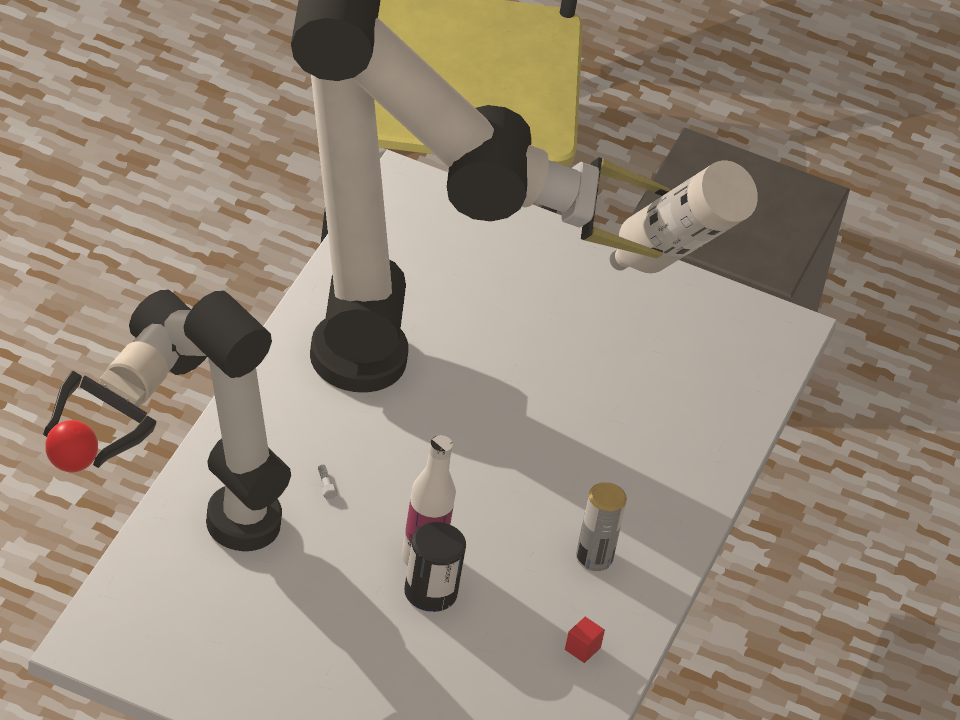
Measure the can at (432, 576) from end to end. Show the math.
Actual size: about 12.5 cm
Edge pixels: (427, 610), (442, 522)
Apparent size = sqrt((442 - 427)^2 + (610 - 522)^2) = 89 px
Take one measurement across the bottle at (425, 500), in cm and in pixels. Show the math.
Actual size: about 6.0 cm
Edge pixels: (410, 498), (453, 505)
Apparent size = sqrt((453 - 410)^2 + (505 - 498)^2) = 44 px
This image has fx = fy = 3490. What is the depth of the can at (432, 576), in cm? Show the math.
Distance from the camera = focal length * actual size / apparent size = 3490 * 12.5 / 89 = 490.2 cm
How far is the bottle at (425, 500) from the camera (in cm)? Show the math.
Distance from the camera = focal length * actual size / apparent size = 3490 * 6.0 / 44 = 475.9 cm
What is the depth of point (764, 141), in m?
6.868
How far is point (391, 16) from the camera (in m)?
6.281
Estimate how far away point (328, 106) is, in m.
4.718
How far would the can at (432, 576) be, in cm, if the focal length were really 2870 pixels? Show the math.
Distance from the camera = focal length * actual size / apparent size = 2870 * 12.5 / 89 = 403.1 cm
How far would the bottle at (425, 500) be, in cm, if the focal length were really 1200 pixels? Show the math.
Distance from the camera = focal length * actual size / apparent size = 1200 * 6.0 / 44 = 163.6 cm
